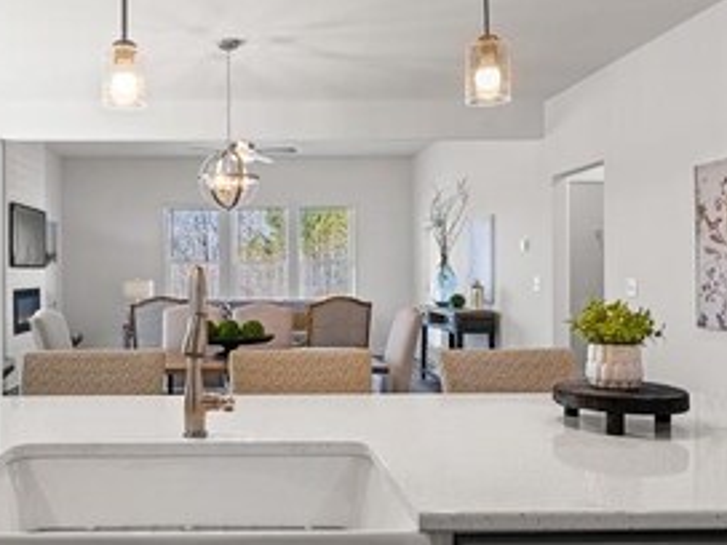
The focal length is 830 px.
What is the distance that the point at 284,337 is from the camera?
6.39 meters

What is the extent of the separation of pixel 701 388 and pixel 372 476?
3.23 m

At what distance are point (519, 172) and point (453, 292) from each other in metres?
1.80

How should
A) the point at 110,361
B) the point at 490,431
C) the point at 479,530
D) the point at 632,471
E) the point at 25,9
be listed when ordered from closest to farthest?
the point at 479,530 → the point at 632,471 → the point at 490,431 → the point at 110,361 → the point at 25,9

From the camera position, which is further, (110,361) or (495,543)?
(110,361)

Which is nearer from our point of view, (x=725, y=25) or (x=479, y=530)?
(x=479, y=530)

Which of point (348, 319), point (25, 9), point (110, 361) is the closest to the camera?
point (110, 361)

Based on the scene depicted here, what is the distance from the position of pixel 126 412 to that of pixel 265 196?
796 centimetres

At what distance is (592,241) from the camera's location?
6.33 meters

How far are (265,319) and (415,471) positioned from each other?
17.4 ft

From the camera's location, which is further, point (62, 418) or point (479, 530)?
point (62, 418)

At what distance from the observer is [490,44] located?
215 centimetres

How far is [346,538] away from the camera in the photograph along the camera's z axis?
1.14 meters

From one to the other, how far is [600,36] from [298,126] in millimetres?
2312

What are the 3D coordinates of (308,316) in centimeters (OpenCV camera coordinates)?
(-48, 37, 682)

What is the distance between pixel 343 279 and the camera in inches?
394

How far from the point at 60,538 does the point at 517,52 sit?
4.46 meters

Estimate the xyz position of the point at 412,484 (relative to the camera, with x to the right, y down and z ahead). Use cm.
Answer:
(7, 34, 134)

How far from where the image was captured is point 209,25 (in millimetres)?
4234

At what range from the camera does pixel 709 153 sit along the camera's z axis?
4.30m

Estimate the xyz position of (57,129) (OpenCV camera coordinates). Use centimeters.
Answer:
(-227, -105, 588)

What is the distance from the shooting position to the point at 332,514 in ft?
5.43

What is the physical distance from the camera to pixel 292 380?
2.78 meters
